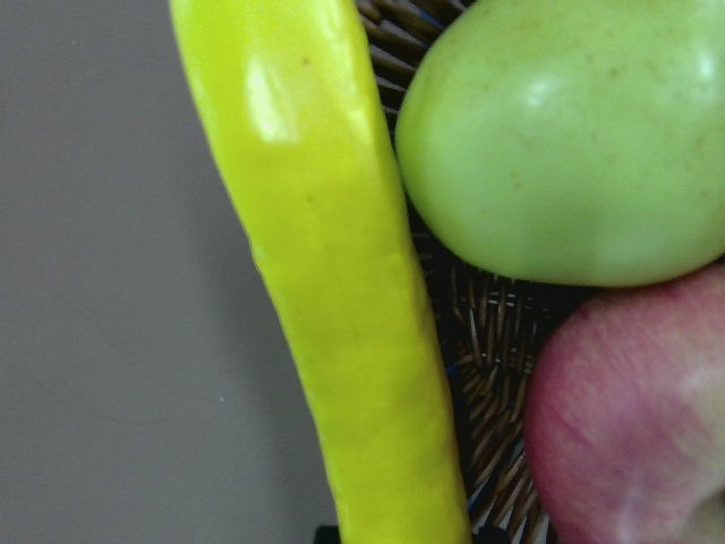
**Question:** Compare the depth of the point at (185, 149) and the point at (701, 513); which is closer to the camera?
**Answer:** the point at (701, 513)

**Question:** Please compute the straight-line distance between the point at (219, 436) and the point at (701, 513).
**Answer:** 18.8 centimeters

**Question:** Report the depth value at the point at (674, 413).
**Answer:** 10.2 centimeters

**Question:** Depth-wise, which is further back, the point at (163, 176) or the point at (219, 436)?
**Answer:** the point at (219, 436)

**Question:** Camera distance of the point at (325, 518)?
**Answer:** 23.6 centimeters

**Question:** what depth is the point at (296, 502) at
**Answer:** 23.7 centimeters

